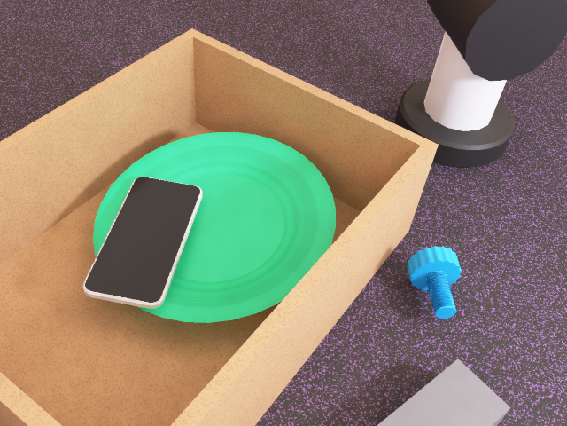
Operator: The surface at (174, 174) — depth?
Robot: 0.637 meters
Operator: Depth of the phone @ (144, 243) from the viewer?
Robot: 0.562 meters
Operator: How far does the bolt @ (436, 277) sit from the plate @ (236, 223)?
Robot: 0.197 meters
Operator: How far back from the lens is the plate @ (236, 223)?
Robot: 0.598 meters
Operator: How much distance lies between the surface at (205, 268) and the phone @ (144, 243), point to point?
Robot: 0.060 meters
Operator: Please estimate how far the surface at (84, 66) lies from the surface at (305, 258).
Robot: 0.453 meters
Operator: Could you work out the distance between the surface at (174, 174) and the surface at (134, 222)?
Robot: 0.082 meters
